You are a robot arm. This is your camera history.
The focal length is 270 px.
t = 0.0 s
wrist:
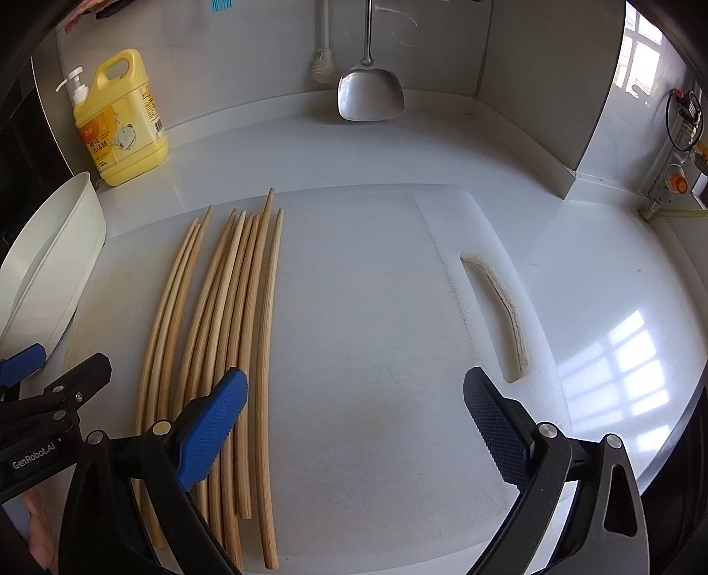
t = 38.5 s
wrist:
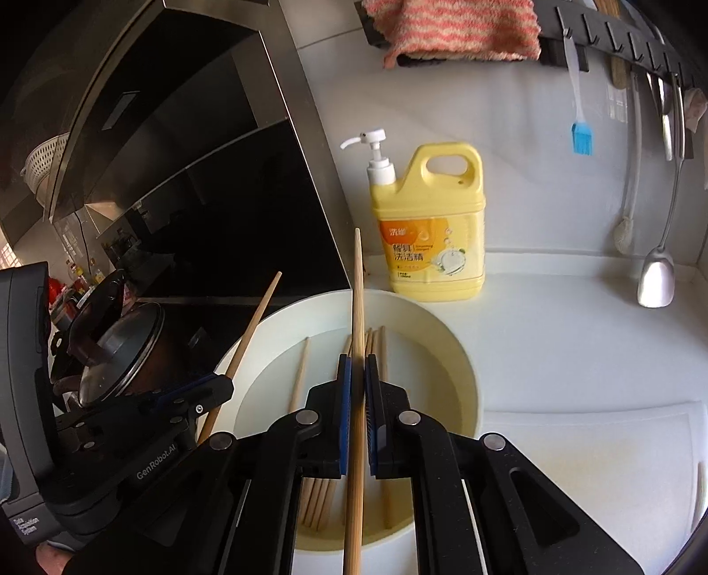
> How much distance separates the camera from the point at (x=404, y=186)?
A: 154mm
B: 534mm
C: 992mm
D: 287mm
D
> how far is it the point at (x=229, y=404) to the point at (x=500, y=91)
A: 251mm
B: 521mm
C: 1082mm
B
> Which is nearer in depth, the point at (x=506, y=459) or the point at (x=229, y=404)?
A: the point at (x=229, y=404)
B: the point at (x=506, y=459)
B
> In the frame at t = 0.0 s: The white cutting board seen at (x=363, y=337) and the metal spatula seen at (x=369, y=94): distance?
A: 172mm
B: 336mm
B
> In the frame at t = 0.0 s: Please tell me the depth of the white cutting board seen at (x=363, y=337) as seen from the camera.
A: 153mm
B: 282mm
A
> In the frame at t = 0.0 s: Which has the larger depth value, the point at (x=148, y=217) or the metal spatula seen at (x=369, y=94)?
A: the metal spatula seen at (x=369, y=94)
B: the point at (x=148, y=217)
A
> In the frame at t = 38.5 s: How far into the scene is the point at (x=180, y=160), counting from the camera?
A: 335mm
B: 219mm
A
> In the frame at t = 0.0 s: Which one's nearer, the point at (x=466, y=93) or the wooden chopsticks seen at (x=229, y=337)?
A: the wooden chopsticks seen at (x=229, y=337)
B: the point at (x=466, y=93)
A
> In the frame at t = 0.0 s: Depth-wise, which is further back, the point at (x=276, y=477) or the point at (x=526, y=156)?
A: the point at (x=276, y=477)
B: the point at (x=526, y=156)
B
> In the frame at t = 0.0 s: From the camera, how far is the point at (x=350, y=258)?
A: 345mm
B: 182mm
B
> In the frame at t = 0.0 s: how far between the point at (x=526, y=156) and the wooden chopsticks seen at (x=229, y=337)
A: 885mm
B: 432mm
B
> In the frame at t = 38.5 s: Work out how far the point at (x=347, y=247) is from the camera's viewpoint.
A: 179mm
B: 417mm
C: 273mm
B
